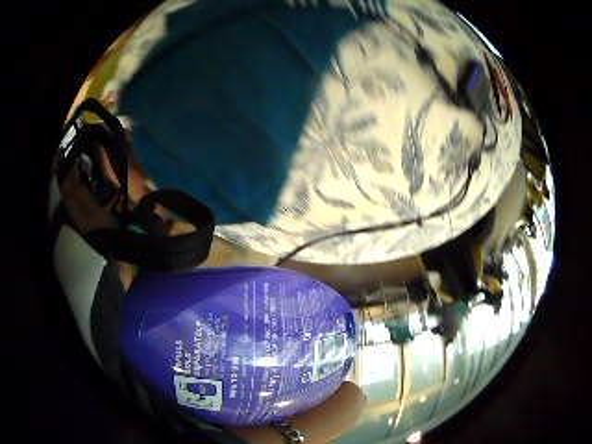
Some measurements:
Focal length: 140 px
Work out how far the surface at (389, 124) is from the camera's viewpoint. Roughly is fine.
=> 11 cm
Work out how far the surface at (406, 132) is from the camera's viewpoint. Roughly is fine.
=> 11 cm
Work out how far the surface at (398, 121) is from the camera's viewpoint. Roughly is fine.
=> 10 cm
